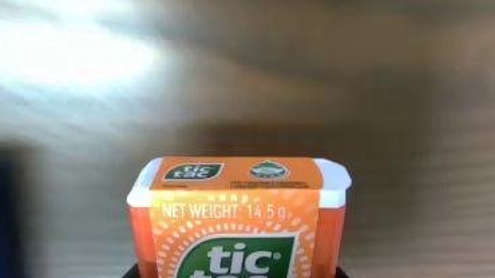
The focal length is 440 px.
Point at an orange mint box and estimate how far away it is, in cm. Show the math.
Location: (236, 217)
Endpoints: (139, 265), (336, 265)
Apparent span = 336 - 139 = 197 px
True span ≈ 3.5 cm
Distance = focal length · true span / apparent span = 440 · 3.5 / 197 = 7.8 cm
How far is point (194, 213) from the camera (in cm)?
7.3
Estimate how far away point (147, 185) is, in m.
0.074
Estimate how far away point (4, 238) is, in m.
0.118
